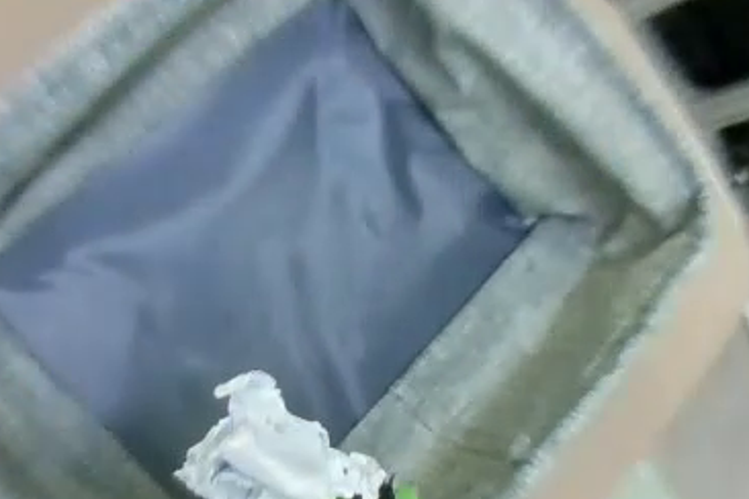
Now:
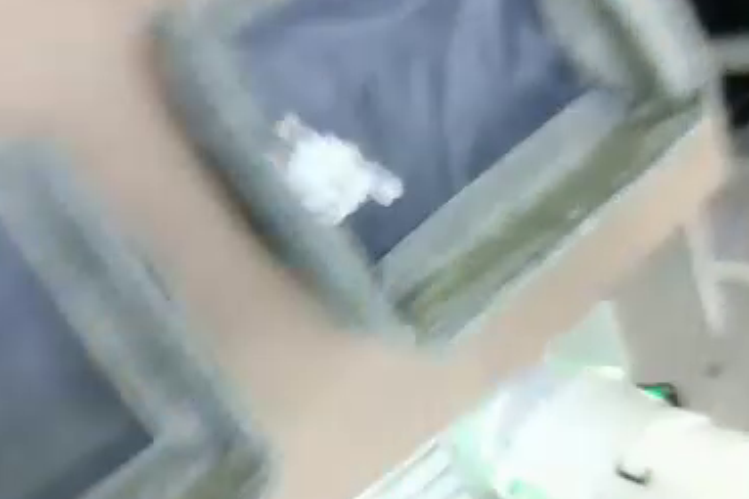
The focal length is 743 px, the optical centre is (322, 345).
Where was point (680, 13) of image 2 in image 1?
[644, 93]
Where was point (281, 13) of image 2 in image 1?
[46, 232]
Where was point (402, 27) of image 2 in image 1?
[232, 208]
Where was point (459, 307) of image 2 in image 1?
out of view
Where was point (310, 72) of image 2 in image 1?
[101, 307]
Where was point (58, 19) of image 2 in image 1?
out of view
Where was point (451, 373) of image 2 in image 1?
out of view
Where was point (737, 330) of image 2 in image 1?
out of view
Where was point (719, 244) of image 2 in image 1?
out of view
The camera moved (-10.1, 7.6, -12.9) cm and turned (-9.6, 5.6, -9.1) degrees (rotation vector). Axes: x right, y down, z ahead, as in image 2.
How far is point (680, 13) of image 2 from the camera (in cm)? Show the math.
Match in image 1: (644, 93)
Lens distortion: too large to triangulate
Estimated depth ≈ 40.3 cm
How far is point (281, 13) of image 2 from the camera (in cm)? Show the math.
Match in image 1: (46, 232)
Lens distortion: too large to triangulate
Estimated depth ≈ 38.4 cm
